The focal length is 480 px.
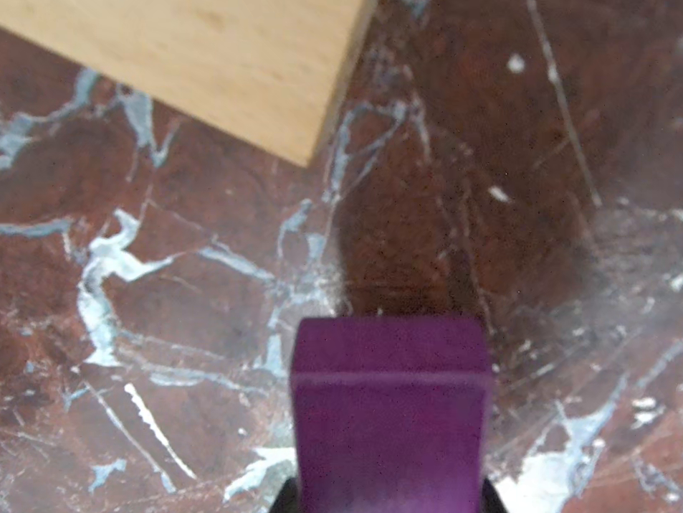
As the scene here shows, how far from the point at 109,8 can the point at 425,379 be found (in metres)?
0.058

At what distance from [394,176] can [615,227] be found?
35 mm

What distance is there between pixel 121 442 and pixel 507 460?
96 millimetres

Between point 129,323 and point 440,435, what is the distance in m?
0.072

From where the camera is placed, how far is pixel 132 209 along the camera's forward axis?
9.2 cm

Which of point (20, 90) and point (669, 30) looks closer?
point (669, 30)

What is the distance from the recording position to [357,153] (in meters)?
0.076

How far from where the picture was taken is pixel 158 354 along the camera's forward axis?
0.112 metres

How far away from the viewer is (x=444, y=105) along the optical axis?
0.068 meters

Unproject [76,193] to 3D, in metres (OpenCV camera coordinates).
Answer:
(-0.048, -0.011, 0.093)

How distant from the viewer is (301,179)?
0.264ft

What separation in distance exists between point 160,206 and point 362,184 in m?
0.038

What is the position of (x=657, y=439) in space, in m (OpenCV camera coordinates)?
(0.063, 0.033, 0.092)

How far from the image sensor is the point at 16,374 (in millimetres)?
128

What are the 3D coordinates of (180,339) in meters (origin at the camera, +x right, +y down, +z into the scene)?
(-0.033, 0.016, 0.108)

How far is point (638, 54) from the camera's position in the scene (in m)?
0.059

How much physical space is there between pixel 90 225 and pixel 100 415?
5.4 cm

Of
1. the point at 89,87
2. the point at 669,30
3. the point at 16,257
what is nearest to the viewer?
the point at 669,30

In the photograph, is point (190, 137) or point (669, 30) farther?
point (190, 137)

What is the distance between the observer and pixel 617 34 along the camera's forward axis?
0.058m

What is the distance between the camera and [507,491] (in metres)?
0.110

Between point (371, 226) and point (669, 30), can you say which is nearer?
point (669, 30)

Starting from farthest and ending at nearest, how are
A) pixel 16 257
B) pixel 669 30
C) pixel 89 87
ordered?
pixel 16 257, pixel 89 87, pixel 669 30
